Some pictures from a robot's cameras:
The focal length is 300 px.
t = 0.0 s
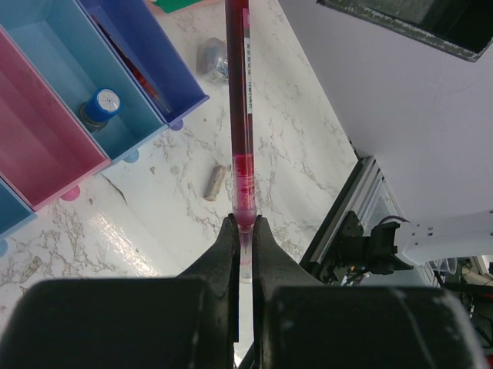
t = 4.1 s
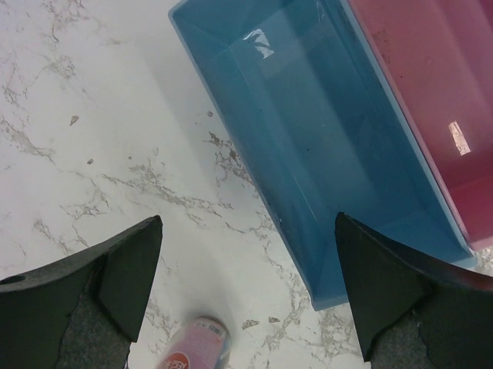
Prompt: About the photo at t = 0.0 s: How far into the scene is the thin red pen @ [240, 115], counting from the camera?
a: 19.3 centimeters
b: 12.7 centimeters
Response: b

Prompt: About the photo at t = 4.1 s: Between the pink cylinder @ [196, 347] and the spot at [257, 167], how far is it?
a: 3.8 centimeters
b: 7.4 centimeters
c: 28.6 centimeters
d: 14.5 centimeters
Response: d

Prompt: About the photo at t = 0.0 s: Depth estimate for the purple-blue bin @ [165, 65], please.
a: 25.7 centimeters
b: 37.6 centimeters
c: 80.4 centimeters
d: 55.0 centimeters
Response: b

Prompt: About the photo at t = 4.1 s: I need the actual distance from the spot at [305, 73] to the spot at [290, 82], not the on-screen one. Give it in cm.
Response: 1.2 centimeters

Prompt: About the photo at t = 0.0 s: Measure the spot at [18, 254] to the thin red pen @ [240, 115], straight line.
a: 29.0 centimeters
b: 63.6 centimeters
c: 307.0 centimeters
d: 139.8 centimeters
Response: a

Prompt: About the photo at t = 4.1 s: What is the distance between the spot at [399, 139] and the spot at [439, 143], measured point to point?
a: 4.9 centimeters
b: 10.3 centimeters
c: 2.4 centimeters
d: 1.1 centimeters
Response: c

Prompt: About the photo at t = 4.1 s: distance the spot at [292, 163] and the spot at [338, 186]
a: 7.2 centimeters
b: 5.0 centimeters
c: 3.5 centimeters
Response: c

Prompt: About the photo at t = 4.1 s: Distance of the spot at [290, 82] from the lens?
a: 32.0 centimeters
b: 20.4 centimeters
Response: b

